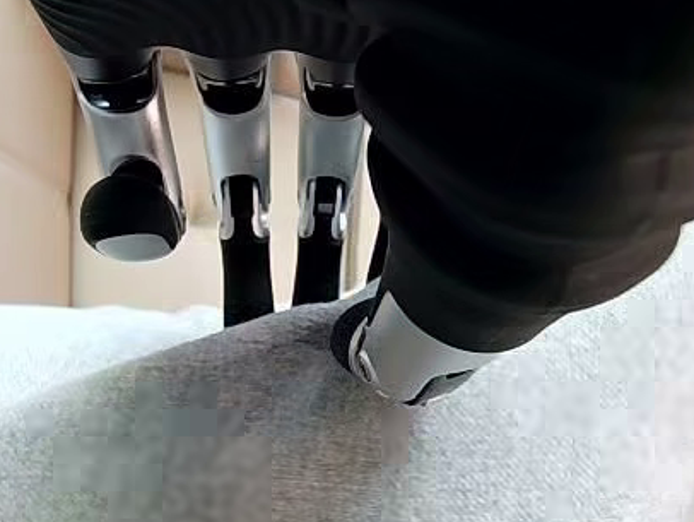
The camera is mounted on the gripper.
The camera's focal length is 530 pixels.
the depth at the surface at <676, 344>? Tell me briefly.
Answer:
Depth: 133 millimeters.
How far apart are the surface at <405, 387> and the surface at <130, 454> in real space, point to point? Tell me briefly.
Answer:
Around 58 millimeters, point to point.
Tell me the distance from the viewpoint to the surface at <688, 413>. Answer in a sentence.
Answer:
Its depth is about 131 millimeters.
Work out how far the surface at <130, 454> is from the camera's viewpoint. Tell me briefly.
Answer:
Maybe 102 millimeters.
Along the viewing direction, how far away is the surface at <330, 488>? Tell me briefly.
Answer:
Roughly 107 millimeters.
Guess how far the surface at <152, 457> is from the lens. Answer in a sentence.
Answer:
It's about 102 millimeters away.
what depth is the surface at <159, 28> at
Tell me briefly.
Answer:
Depth: 88 millimeters.
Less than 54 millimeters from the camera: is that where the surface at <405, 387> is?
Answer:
no
